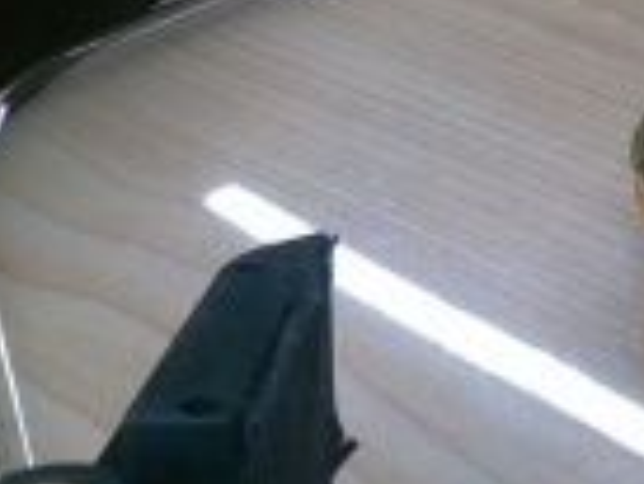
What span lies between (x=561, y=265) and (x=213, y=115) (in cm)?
8.6

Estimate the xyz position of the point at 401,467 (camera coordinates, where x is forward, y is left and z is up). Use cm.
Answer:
(15.9, -1.3, -3.5)

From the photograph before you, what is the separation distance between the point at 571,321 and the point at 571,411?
0.67 inches

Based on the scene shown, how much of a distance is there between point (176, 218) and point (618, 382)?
93mm

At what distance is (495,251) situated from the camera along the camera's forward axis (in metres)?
0.18

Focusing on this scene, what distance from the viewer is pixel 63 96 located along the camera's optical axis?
0.24 meters

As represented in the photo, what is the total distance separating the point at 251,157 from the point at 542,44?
6.5 centimetres

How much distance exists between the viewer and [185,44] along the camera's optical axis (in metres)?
0.24

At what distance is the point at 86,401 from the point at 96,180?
0.175ft

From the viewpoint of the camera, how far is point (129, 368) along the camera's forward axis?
0.18 metres

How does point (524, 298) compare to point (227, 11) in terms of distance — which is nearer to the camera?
point (524, 298)

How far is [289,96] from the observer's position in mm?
221

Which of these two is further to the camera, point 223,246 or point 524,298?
point 223,246

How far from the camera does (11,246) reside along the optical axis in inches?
8.35

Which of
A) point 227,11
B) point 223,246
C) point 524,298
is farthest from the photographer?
point 227,11

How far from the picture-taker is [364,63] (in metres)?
0.22

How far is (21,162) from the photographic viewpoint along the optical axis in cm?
22.8

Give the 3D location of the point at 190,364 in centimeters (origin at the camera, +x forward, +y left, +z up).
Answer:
(7.9, 0.9, -0.9)

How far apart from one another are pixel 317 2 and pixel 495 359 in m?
0.11

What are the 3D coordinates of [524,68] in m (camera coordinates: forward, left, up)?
(0.209, -0.042, 0.036)

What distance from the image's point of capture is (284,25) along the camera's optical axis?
237 mm

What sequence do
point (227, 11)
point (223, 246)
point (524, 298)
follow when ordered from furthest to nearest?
point (227, 11)
point (223, 246)
point (524, 298)

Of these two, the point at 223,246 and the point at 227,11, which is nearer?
the point at 223,246
